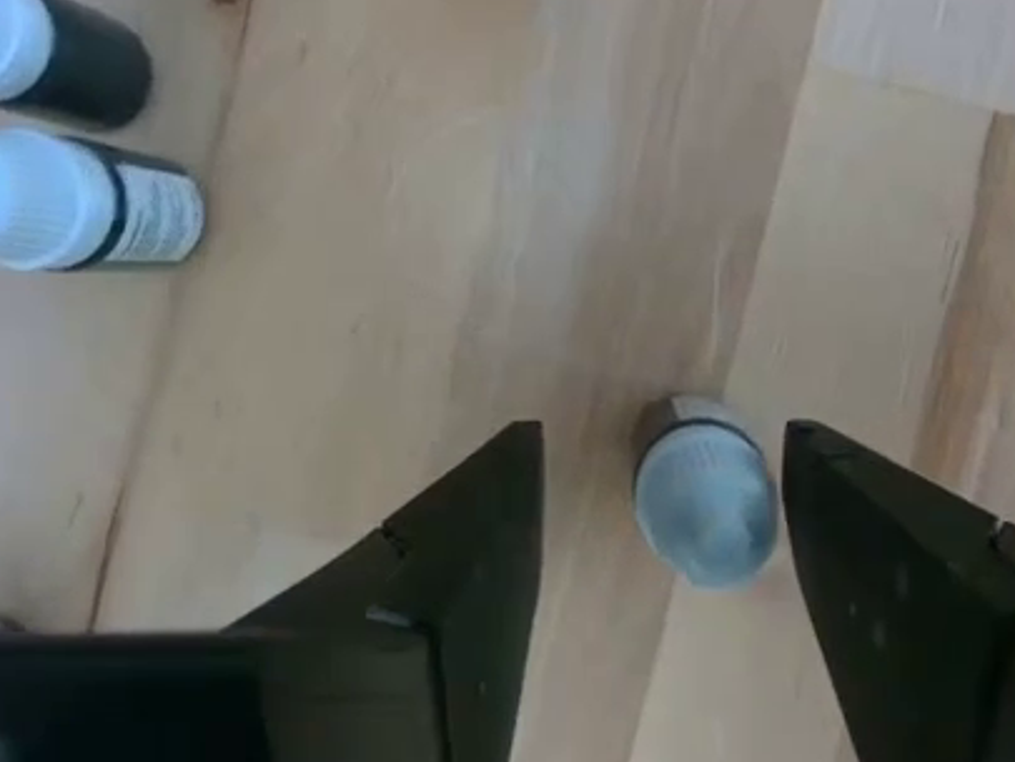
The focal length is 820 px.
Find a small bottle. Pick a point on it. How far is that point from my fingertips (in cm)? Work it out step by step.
Where the fingertips would meet: pixel (679, 467), depth ≈ 10.9 cm
Small bottle: pixel (702, 490), depth ≈ 9.6 cm
Forward = object depth - fingertip depth = 9.6 - 10.9 = -1.3 cm
Right of the fingertips ≈ 0.2 cm
Down from the fingertips ≈ 0.1 cm
Total distance = sqrt(forward^2 + right^2 + down^2) = sqrt((-1.3)^2 + 0.2^2 + 0.1^2) = 1.3 cm
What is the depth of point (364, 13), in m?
0.130
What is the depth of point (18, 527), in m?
0.136
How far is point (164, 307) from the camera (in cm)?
13.4
